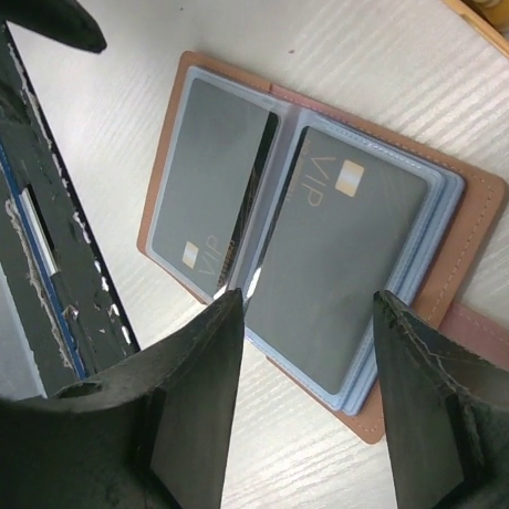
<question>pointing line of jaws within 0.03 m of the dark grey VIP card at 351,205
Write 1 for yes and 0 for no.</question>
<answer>1</answer>
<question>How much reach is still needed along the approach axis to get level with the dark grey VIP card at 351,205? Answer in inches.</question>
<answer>Approx. 1.4 in.</answer>
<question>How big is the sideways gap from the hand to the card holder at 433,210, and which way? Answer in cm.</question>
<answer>Estimate: 4.0 cm right.</answer>
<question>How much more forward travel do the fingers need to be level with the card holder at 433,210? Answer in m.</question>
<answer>About 0.022 m along the axis.</answer>
